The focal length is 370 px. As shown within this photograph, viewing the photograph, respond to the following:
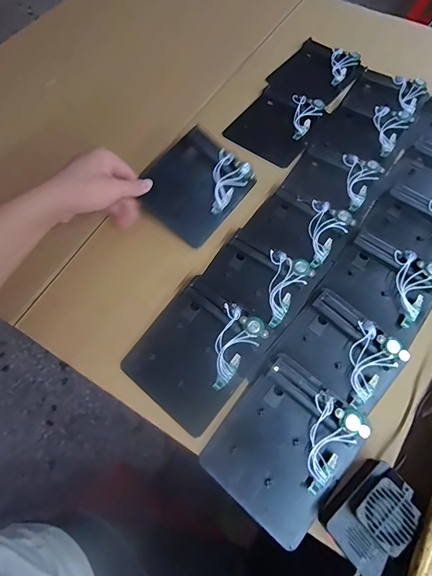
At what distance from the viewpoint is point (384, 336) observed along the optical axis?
38.0 cm

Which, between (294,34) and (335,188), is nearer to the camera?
(335,188)

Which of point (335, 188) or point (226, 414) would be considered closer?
point (226, 414)

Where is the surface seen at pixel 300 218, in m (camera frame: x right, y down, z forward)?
(0.102, -0.086, 0.445)

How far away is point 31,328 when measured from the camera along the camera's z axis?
0.426m

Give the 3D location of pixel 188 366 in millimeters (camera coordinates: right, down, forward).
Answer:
(-29, 80, 395)

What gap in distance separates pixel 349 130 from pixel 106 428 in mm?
995

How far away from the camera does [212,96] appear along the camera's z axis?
1.812 ft

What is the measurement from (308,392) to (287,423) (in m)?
0.036

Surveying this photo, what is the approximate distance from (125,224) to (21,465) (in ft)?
3.031

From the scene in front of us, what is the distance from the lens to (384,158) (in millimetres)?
494

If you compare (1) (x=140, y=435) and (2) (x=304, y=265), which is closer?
(2) (x=304, y=265)

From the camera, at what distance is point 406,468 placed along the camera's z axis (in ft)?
1.152

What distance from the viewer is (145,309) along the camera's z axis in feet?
1.414

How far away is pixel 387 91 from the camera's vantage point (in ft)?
1.805

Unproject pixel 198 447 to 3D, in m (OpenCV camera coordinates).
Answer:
(-0.017, 0.155, 0.379)

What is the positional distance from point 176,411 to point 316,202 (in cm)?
28.8

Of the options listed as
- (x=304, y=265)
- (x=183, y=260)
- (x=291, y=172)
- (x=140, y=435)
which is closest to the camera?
(x=304, y=265)

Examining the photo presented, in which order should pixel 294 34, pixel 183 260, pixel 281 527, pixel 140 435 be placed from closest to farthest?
pixel 281 527 < pixel 183 260 < pixel 294 34 < pixel 140 435

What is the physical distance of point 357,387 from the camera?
37.3 cm

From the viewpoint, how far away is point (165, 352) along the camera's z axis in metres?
0.402

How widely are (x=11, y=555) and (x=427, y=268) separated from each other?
0.523 metres

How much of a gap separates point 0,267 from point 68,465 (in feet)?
2.849
